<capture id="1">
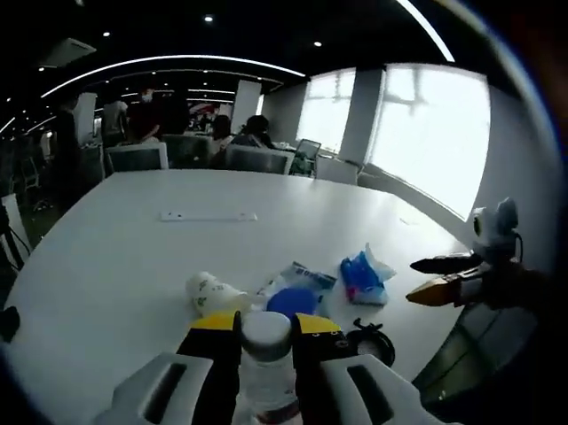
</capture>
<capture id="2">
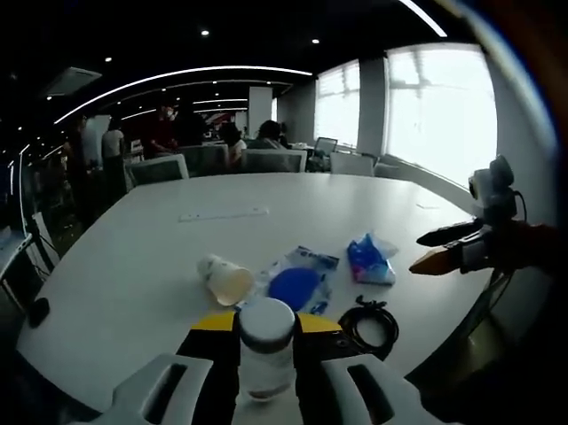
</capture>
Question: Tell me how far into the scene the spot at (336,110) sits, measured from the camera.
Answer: approximately 3.37 metres

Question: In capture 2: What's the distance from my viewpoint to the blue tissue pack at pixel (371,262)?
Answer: approximately 0.37 metres

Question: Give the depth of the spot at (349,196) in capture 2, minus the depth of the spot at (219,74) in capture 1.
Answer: -3.23 metres

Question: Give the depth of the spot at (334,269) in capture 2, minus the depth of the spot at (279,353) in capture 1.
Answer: 0.29 metres

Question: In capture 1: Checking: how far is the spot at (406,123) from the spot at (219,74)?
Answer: approximately 5.09 metres

